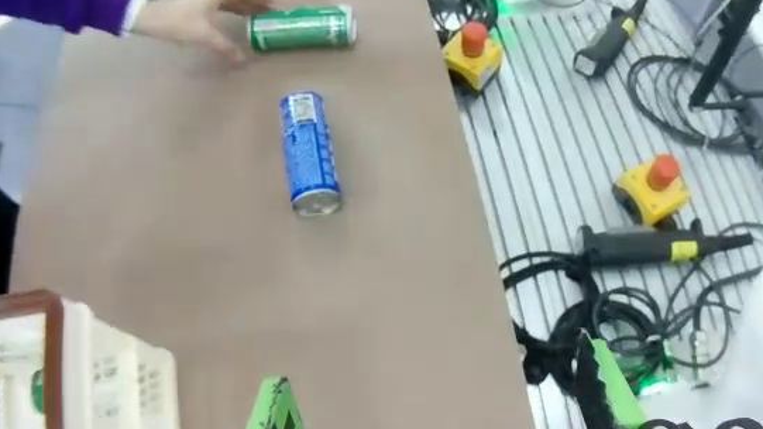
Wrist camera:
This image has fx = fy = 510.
As far as I can tell, the basket near [66, 405] is 11.1in from the camera.
To fit around the blue can, the fingers should spread 2.0in.
